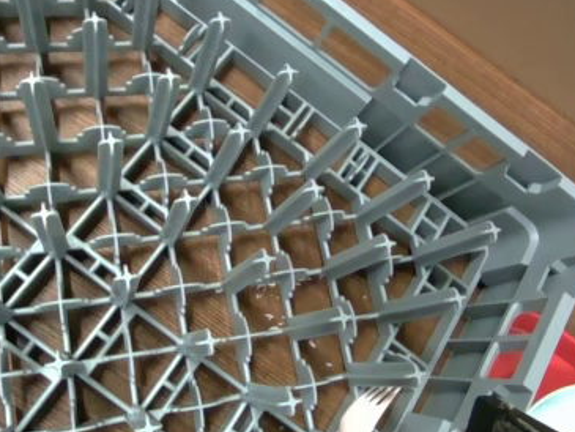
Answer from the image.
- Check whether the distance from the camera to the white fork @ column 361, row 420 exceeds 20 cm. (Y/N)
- Y
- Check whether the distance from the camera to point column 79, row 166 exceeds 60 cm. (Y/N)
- N
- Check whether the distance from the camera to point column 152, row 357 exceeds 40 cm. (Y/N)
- N
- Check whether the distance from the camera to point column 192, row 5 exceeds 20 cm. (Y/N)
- Y
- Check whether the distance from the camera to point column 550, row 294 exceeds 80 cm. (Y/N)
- N
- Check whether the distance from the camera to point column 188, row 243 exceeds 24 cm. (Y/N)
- Y
